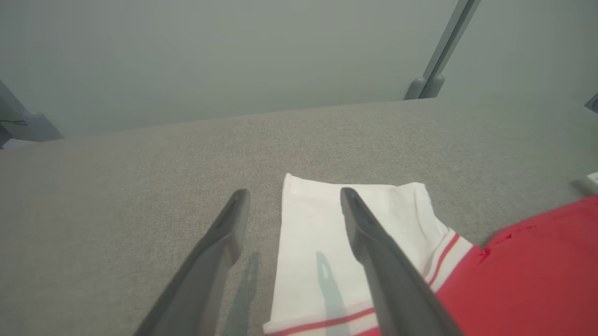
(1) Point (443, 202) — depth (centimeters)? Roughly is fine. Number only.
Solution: 20
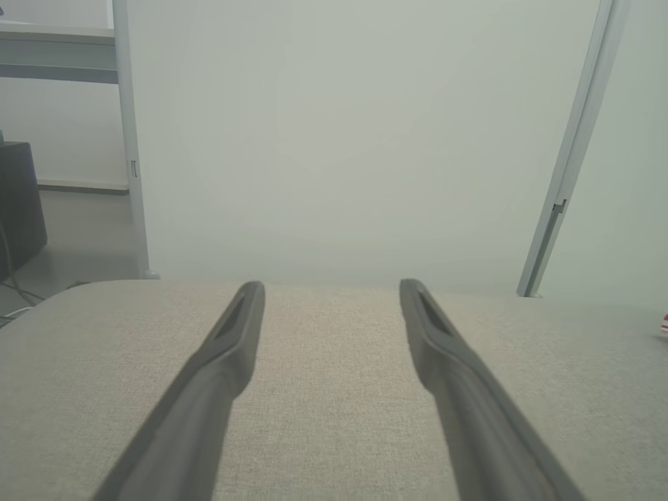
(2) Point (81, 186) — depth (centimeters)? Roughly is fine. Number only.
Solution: 269
